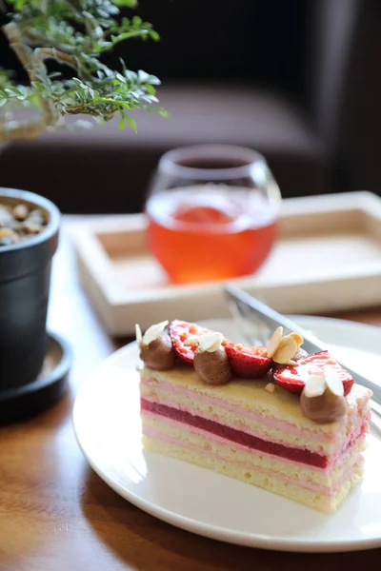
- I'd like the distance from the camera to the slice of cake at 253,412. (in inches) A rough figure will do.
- about 20 in
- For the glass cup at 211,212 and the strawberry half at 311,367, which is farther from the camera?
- the glass cup
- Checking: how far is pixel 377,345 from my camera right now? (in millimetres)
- about 612 mm
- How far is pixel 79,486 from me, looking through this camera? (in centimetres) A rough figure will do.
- about 52 cm
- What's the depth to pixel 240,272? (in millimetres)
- about 719 mm
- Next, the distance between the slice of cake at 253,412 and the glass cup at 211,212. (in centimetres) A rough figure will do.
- about 22 cm
